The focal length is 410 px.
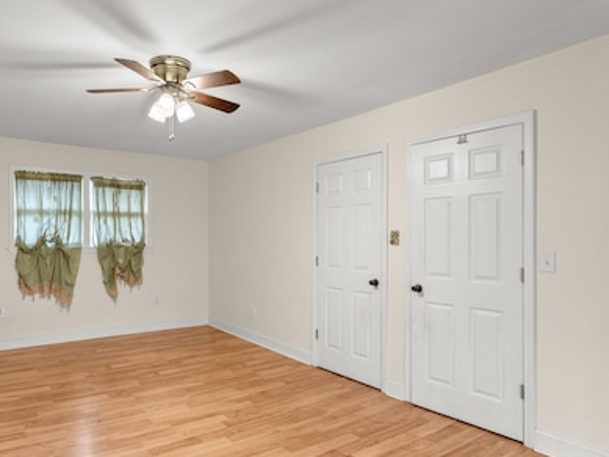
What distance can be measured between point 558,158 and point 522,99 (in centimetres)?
48

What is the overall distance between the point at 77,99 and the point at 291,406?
10.3 feet

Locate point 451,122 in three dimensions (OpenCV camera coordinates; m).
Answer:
(1.10, -0.83, 3.46)

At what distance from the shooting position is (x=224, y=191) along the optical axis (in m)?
5.87

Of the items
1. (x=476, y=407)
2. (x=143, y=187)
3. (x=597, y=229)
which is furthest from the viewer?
(x=143, y=187)

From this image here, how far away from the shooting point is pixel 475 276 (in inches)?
132

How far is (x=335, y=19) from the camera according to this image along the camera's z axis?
2.27 meters

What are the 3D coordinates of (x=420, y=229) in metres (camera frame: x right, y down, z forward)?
(0.91, 0.00, 3.65)

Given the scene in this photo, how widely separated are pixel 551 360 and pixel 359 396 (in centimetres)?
149

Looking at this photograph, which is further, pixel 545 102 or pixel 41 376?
pixel 41 376

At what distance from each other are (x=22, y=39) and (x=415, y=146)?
2994mm

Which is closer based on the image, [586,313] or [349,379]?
[586,313]

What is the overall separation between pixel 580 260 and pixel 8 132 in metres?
5.31

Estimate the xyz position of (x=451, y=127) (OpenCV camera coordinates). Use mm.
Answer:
(1100, -792, 3461)

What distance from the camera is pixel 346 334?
13.9 ft

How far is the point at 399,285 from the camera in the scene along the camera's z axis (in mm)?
3817

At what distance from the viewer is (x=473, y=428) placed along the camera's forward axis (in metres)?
3.31

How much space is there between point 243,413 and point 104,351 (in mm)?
2293

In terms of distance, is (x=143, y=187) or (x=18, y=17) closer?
(x=18, y=17)

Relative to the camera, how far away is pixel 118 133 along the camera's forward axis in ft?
14.4

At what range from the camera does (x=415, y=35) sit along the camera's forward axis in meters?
2.54

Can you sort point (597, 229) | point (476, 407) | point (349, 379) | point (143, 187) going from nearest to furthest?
point (597, 229) < point (476, 407) < point (349, 379) < point (143, 187)

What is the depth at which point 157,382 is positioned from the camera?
3719mm
